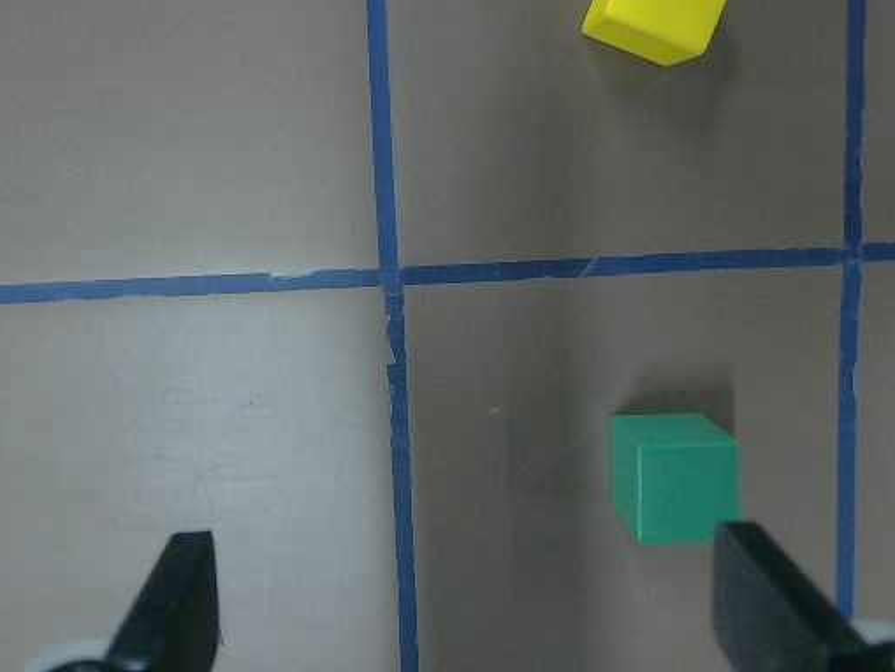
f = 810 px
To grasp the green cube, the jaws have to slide right.
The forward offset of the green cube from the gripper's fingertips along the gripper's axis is 0.221 m.
